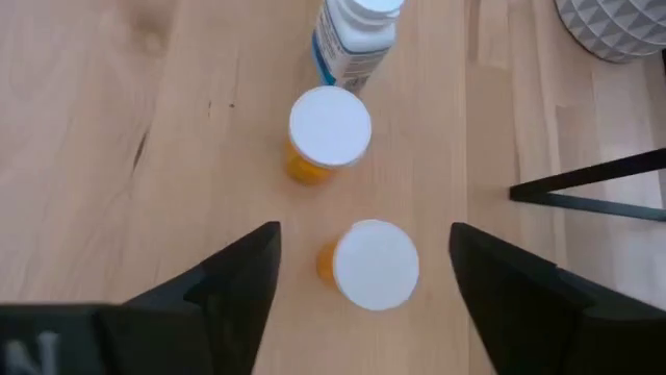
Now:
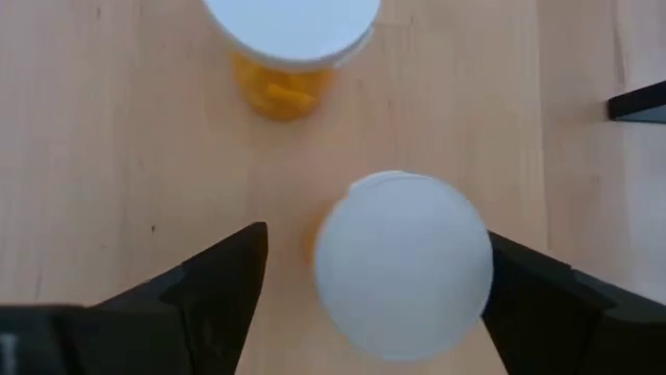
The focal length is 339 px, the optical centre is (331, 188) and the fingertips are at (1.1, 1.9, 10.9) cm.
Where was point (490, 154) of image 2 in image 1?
[433, 216]
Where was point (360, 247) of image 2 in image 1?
[358, 255]
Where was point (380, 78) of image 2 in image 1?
[368, 166]
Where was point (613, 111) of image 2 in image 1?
[512, 195]
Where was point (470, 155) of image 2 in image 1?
[421, 216]
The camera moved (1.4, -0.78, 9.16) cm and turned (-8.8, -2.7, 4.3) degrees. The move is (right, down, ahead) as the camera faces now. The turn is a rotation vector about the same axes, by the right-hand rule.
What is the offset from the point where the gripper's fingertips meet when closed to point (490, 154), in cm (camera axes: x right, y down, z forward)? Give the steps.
Match in image 1: (433, 216)
Lens distortion: small
Corrected for the turn = (433, 216) rotated by (8.8, 2.7, -4.3) degrees = (451, 155)
Shift in x = 451 − 490 = -39 px
Pixels from centre = 451 − 331 = 120 px
Depth = (focal length × move right − pixels from centre × move ahead) ÷ shift = (339 × 1.4 − 120 × 9.16) ÷ (-39) = (474.6 − 1099.2) ÷ (-39) = -624.6 ÷ (-39) = 16.0 cm
Right of the camera = (x − centre x) × depth ÷ focal length = (490 − 331) × 16.0 ÷ 339 = 7.5 cm
Down from the camera = (y − centre y) × depth ÷ focal length = (154 − 188) × 16.0 ÷ 339 = -1.6 cm
From the fingertips = (right, down, depth) − fingertips = (7.5, -1.6, 16.0) − (1.1, 1.9, 10.9) = (6.4, -3.5, 5.1) cm
Between the fingers? no
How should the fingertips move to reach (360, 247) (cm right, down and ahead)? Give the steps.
Match in image 1: (358, 255)
Lens distortion: small
Corrected for the turn = (358, 255) rotated by (8.8, 2.7, -4.3) degrees = (376, 200)
Shift in y = 200 − 247 = -47 px
Pixels from centre = 200 − 188 = 12 px
Depth = (focal length × move down − pixels from centre × move ahead) ÷ shift = (339 × (-0.78) − 12 × 9.16) ÷ (-47) = (-264.42 − 109.92) ÷ (-47) = -374.34 ÷ (-47) = 8.0 cm
Right of the camera = (x − centre x) × depth ÷ focal length = (360 − 331) × 8.0 ÷ 339 = 0.7 cm
Down from the camera = (y − centre y) × depth ÷ focal length = (247 − 188) × 8.0 ÷ 339 = 1.4 cm
From the fingertips = (right, down, depth) − fingertips = (0.7, 1.4, 8.0) − (1.1, 1.9, 10.9) = (-0.4, -0.5, -2.9) cm
Between the fingers? maybe
